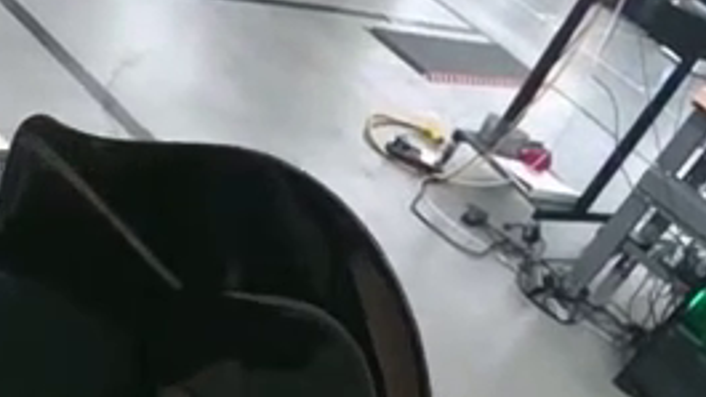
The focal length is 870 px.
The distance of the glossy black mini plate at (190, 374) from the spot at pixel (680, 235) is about 3.13 m.
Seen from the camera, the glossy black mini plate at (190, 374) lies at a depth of 0.12 m.
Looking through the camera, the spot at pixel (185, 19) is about 3.71 m away.
